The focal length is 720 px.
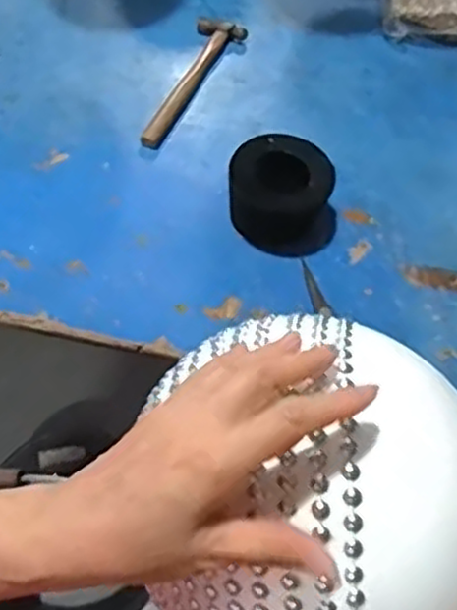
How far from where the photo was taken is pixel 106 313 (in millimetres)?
777

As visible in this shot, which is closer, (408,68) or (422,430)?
(422,430)

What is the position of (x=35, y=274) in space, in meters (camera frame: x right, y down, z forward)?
(-0.224, -0.036, 0.815)

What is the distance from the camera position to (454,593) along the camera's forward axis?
0.356 meters

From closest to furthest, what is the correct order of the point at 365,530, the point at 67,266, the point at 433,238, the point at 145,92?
the point at 365,530 < the point at 67,266 < the point at 433,238 < the point at 145,92

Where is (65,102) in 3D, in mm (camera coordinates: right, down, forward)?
(-234, -291, 998)

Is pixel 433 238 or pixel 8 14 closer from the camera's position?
pixel 433 238

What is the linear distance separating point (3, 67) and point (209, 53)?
1.018 ft

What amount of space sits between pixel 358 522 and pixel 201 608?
8.7 cm

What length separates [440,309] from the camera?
0.850 meters

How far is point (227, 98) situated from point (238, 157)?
19.8 cm

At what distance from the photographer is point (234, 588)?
34.1 centimetres

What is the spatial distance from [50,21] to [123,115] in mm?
258

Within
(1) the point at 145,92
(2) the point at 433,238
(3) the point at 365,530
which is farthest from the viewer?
(1) the point at 145,92

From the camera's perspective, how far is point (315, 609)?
1.090 feet

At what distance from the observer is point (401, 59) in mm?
1104

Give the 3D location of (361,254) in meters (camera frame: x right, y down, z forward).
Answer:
(0.149, -0.060, 0.879)

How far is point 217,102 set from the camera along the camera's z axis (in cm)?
100.6

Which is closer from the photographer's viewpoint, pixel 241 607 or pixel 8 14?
pixel 241 607

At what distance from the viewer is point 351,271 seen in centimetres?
86.6

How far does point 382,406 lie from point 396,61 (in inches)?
34.27

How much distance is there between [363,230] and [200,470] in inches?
25.38

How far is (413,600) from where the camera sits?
341 mm
